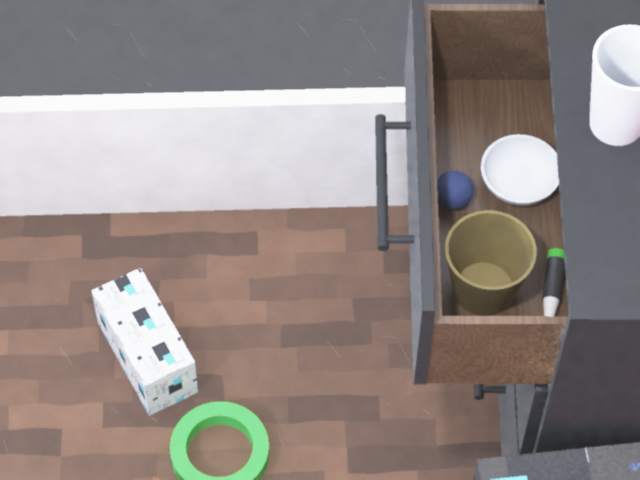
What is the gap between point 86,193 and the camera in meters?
2.285

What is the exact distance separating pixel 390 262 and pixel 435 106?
343 mm

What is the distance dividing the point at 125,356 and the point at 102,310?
5.9cm

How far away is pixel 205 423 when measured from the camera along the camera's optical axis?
2172 mm

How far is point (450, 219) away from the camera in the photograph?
6.322 feet

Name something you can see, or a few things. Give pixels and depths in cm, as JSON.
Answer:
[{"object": "box", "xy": [145, 341], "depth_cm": 214.7}, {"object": "marker", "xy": [553, 281], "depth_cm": 187.1}]

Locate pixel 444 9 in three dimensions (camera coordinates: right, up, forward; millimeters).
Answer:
(125, 231, 1910)

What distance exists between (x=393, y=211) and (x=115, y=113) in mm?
387

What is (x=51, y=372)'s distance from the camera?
221.6 centimetres

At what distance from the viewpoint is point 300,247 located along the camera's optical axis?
2.304 m

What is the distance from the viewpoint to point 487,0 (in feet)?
10.660

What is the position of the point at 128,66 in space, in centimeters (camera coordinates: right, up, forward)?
(-31.9, 28.9, 317.3)

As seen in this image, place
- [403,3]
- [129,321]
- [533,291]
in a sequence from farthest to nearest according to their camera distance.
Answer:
[403,3] > [129,321] > [533,291]

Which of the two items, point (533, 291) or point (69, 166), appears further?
point (69, 166)

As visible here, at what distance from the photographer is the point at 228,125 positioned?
217.0 centimetres

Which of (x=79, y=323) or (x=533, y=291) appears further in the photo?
(x=79, y=323)

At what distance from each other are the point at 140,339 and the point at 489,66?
19.86 inches

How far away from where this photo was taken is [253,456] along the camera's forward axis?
2.138m
